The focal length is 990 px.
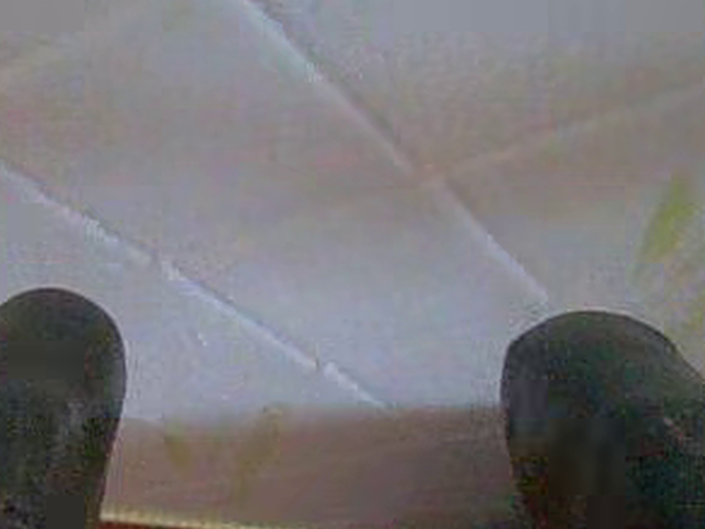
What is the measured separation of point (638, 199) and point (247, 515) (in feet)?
1.323

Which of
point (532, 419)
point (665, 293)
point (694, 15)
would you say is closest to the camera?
point (532, 419)

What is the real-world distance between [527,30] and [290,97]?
2.59 inches

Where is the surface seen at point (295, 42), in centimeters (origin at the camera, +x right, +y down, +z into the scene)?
(-1.5, -5.7, 25.5)

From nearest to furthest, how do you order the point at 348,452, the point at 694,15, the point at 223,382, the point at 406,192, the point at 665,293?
the point at 694,15, the point at 406,192, the point at 665,293, the point at 223,382, the point at 348,452

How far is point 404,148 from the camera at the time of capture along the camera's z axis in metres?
0.297

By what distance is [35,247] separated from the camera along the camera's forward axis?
34.0cm

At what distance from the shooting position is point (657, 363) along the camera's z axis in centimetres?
9.0

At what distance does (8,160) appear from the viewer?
0.296 meters

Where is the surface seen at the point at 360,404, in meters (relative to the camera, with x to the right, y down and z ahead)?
(0.003, 0.068, 0.470)

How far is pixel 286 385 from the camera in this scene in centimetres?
44.9

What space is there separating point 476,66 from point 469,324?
0.153m

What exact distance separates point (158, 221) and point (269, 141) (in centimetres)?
5.9

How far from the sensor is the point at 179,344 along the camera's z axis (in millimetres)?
410

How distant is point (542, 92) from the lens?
0.905 feet

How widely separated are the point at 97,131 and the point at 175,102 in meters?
0.028

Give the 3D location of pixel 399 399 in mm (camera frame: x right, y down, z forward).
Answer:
(21, 64, 464)

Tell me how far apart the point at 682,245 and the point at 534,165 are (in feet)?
0.247

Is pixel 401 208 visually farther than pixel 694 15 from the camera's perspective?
Yes

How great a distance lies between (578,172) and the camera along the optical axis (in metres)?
0.310

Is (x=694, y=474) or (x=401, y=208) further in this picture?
(x=401, y=208)

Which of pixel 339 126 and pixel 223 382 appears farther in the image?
pixel 223 382

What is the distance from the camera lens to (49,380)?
0.080m
